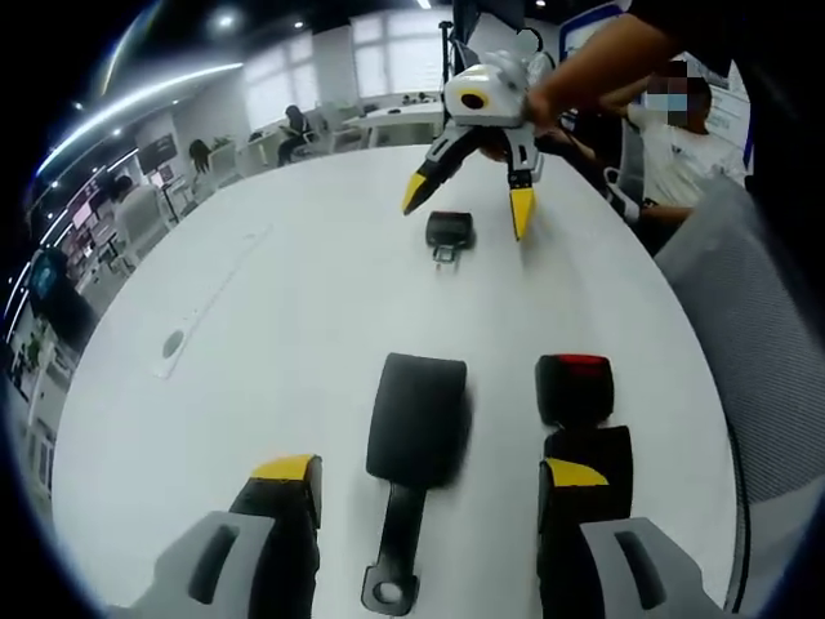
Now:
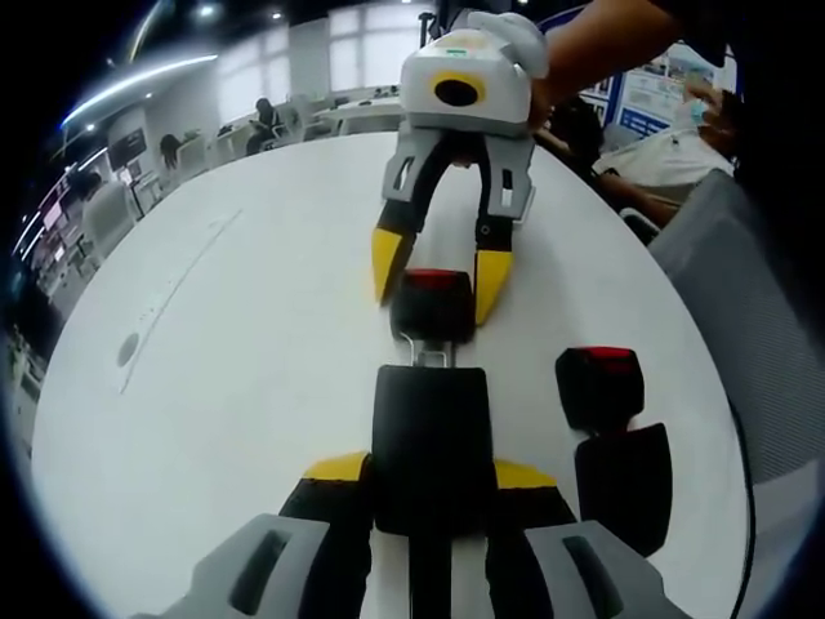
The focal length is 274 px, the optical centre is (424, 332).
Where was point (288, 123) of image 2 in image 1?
[318, 129]
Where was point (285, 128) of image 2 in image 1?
[316, 134]
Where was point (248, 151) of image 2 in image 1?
[280, 157]
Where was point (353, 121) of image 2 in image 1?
[383, 130]
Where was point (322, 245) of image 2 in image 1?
[348, 259]
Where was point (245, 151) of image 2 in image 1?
[277, 157]
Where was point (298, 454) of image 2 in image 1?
[317, 429]
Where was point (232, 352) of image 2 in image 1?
[269, 348]
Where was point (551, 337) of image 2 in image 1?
[538, 343]
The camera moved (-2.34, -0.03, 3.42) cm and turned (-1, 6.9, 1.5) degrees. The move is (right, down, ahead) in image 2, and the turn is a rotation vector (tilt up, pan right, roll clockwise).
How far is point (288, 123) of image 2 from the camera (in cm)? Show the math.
In image 1: (318, 129)
Lens distortion: too large to triangulate
Estimated depth ≈ 204.1 cm
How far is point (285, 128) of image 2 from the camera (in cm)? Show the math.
In image 1: (316, 134)
Lens distortion: too large to triangulate
Estimated depth ≈ 208.6 cm
